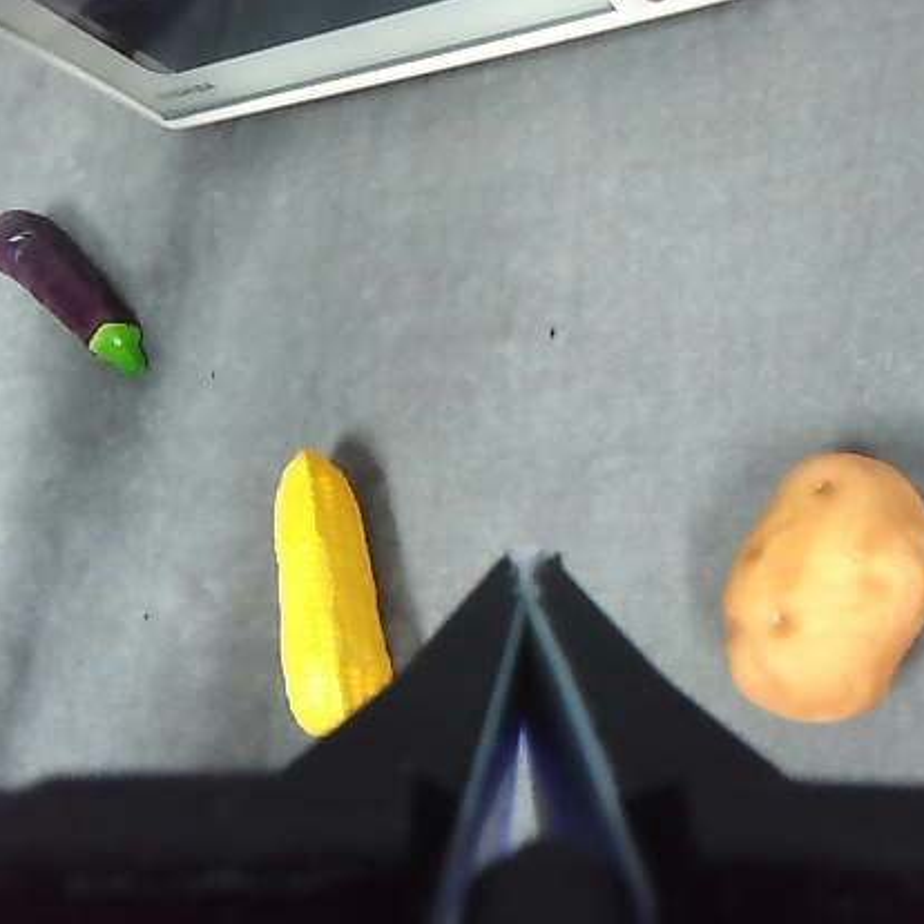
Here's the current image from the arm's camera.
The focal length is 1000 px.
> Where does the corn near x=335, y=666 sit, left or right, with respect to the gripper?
Hmm, left.
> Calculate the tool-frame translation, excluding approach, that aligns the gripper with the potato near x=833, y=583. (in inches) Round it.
It's 4 inches right and 4 inches down.
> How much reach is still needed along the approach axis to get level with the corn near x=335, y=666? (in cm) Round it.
24 centimetres forward.
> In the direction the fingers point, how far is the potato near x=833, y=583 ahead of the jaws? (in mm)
Close to 164 millimetres.
